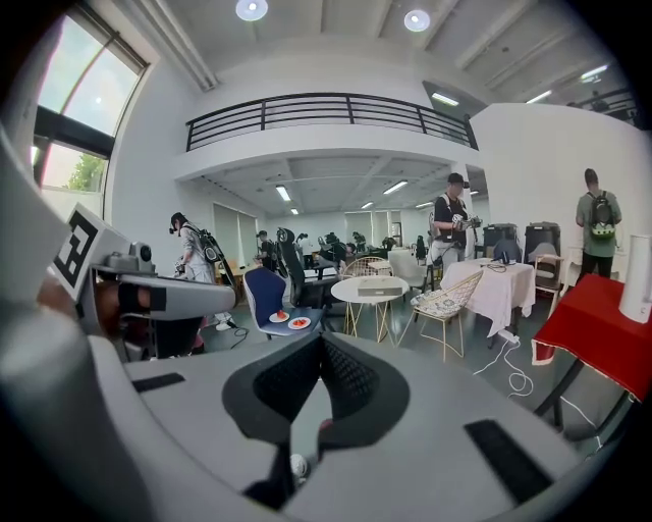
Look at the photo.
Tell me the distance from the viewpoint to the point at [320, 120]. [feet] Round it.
7 feet
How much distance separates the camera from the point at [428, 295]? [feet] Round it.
4 feet
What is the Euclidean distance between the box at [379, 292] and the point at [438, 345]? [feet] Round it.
3 feet
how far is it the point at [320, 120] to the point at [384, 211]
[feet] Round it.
13 feet
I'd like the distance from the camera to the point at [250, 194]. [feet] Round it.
14 feet
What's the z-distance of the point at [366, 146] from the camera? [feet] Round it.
7 feet
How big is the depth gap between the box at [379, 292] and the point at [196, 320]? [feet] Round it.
2 feet
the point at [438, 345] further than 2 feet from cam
Yes
